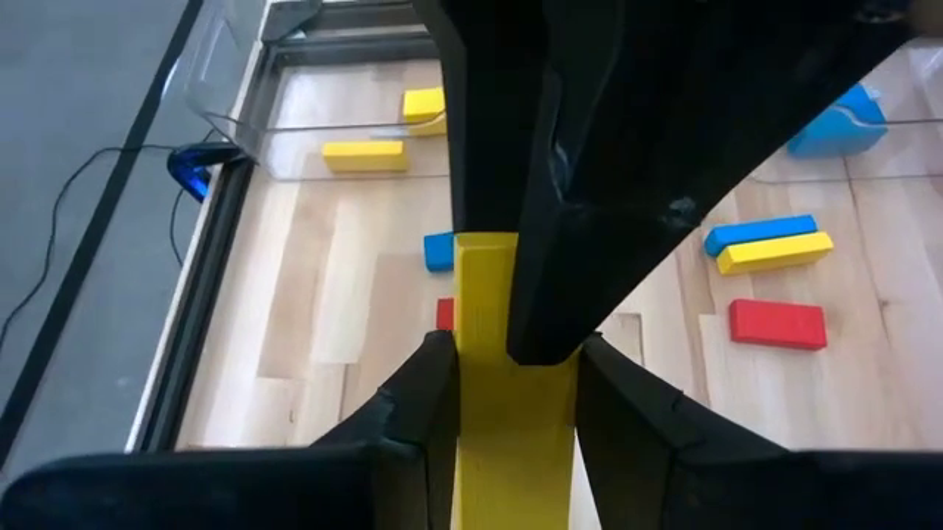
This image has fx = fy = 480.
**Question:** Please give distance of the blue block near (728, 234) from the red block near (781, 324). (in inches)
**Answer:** Best guess: 3.0 inches.

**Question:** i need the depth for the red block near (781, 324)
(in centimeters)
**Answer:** Depth: 34.5 centimeters.

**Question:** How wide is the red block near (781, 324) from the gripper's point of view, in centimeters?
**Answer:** My estimate is 3.1 centimeters.

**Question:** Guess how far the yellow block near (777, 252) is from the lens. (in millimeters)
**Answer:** Estimated at 357 millimeters.

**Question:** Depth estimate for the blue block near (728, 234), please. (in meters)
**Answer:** Approximately 0.367 meters.

